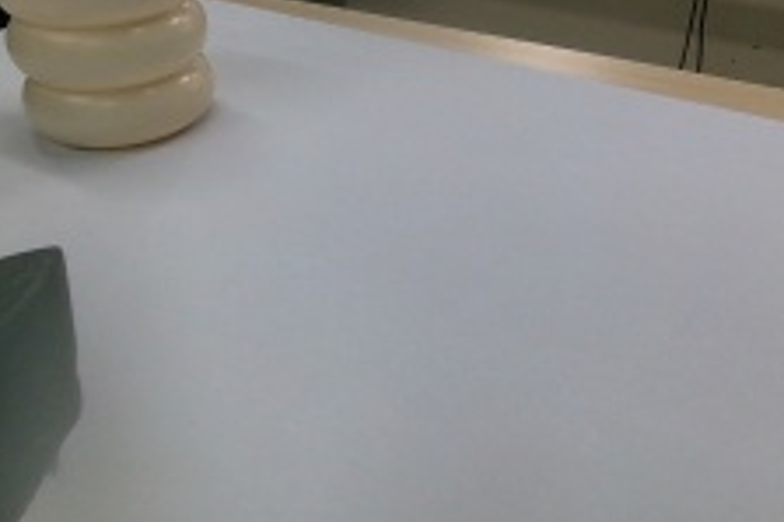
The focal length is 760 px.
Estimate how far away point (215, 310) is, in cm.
28.0
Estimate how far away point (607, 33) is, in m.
1.534
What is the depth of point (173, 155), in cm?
39.1
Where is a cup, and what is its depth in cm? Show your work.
Location: (103, 36)
Edges: (9, 46), (204, 22)
Size in pixels = √((204 - 9)² + (46 - 22)²) = 196 px
Physical size ≈ 9.6 cm
Distance = focal length · physical size / size in pixels = 760 · 9.6 / 196 = 37.2 cm
